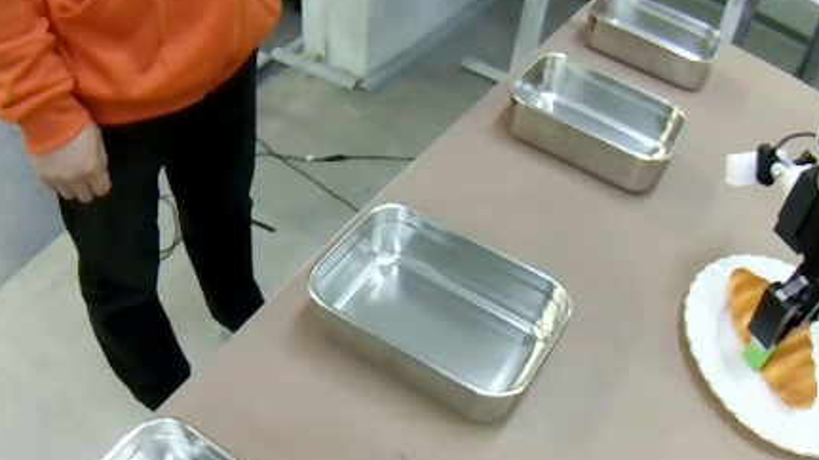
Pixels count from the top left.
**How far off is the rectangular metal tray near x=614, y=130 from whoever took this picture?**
73.5 centimetres

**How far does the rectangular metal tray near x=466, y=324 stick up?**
5.2 centimetres

